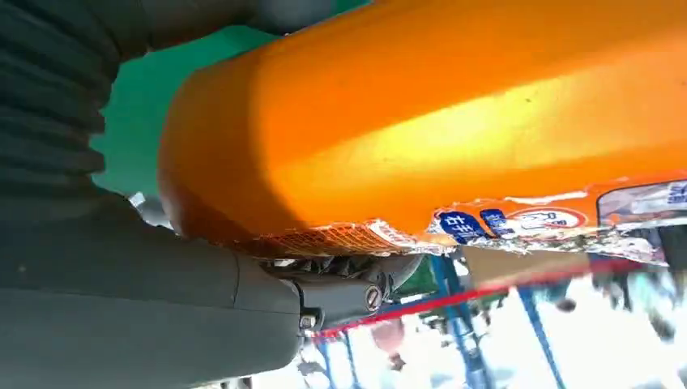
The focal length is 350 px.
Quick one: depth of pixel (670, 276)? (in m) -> In this image, the depth of pixel (670, 276) is roughly 3.127 m.
